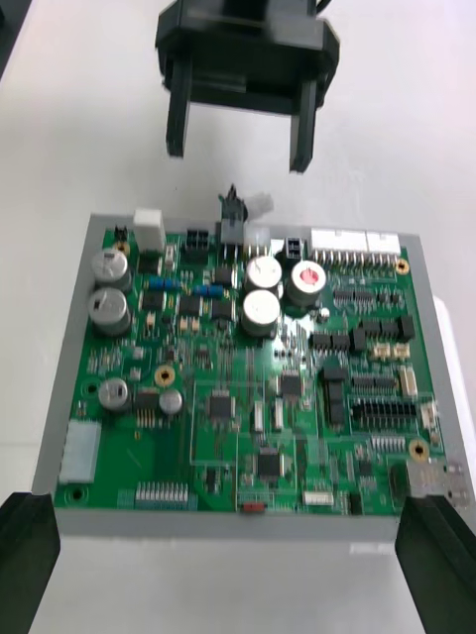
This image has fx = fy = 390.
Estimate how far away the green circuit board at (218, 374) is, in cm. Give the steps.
Actual size ≈ 16.9 cm
Edges: (79, 368), (431, 385)
Size in the image = √((431 - 79)² + (385 - 368)²) = 352 px
Depth = focal length × actual size / size in the image = 390 × 16.9 / 352 = 18.7 cm
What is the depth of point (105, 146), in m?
0.45
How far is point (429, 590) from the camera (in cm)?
8.3
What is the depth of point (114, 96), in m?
0.48
